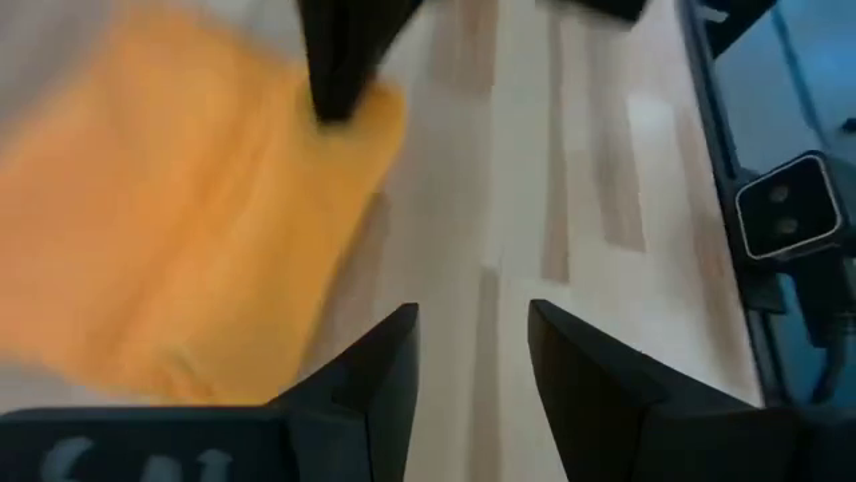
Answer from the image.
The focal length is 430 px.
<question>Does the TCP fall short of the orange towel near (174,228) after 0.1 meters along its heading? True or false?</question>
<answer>false</answer>
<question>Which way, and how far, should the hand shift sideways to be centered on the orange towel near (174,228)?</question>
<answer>0.108 meters to the left</answer>
